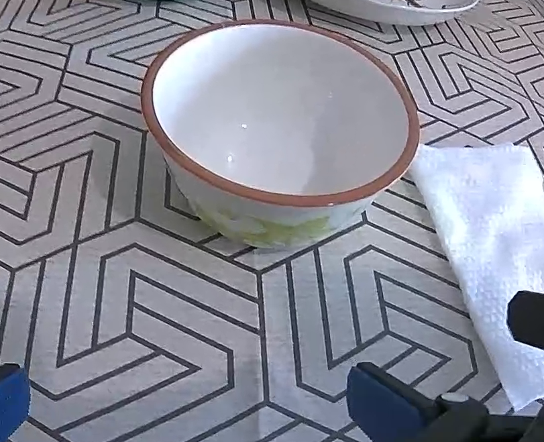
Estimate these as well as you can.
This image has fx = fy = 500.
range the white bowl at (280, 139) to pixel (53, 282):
12.9 cm.
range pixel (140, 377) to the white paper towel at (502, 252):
19.4 cm.
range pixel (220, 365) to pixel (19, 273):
10.0 cm.
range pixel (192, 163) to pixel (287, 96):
9.1 cm.
